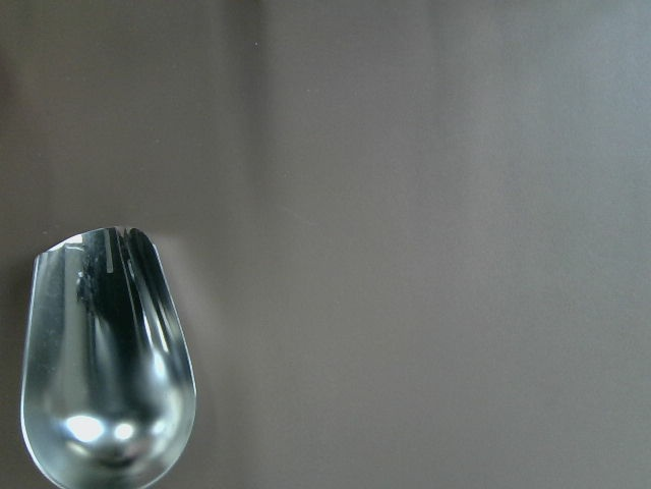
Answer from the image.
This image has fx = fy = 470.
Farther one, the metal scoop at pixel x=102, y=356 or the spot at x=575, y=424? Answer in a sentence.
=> Of the metal scoop at pixel x=102, y=356 and the spot at x=575, y=424, the more remote from the camera is the spot at x=575, y=424.
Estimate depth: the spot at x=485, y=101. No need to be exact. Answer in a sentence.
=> The distance between the lens and the spot at x=485, y=101 is 29 cm.
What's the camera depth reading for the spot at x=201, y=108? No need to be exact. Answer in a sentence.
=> The picture puts the spot at x=201, y=108 at a depth of 28 cm.
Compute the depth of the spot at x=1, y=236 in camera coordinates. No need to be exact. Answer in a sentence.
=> Along the camera's viewing axis, the spot at x=1, y=236 is 28 cm out.
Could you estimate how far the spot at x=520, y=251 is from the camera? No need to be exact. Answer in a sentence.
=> Seen from the camera, the spot at x=520, y=251 lies at a depth of 30 cm.
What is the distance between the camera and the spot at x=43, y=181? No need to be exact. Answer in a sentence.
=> The spot at x=43, y=181 sits 28 cm from the camera.
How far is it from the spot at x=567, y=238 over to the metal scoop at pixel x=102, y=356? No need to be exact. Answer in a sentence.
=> The estimated distance from the metal scoop at pixel x=102, y=356 to the spot at x=567, y=238 is 29 cm.
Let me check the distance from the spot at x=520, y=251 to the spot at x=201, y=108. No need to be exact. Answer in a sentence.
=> Measured in 3D, the distance from the spot at x=520, y=251 to the spot at x=201, y=108 is 22 cm.
